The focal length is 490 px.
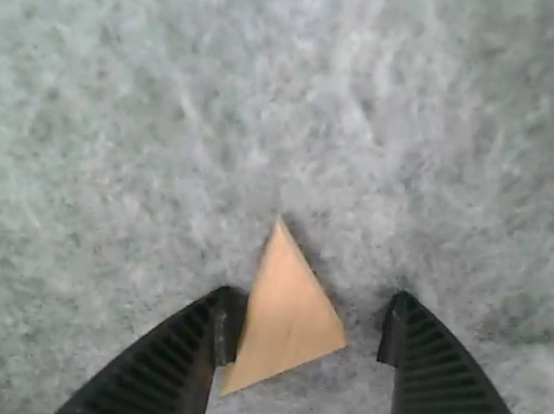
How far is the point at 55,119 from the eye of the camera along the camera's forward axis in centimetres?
9.6

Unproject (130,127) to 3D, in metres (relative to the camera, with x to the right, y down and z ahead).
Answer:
(-0.029, -0.016, 0.097)

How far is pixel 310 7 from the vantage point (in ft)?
0.29

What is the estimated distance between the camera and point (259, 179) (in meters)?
0.10

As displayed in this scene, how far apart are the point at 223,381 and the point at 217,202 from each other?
0.05m

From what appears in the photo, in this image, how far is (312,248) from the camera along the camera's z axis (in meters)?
0.11

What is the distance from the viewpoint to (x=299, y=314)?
0.361 feet

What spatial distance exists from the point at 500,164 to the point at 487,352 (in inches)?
2.00

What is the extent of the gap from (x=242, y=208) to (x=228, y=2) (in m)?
0.04

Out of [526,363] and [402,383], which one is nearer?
[402,383]

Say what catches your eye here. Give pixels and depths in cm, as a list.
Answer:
- tan triangle [285, 312]: 11.0 cm

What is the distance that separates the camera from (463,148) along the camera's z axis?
10.2cm

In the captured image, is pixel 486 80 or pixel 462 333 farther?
pixel 462 333

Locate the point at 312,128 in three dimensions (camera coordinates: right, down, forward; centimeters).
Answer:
(0.7, -1.6, 9.8)

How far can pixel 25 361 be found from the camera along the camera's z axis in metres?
0.12

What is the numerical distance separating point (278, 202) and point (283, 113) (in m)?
0.02

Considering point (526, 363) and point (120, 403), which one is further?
point (526, 363)

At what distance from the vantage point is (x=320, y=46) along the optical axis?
9.3 cm
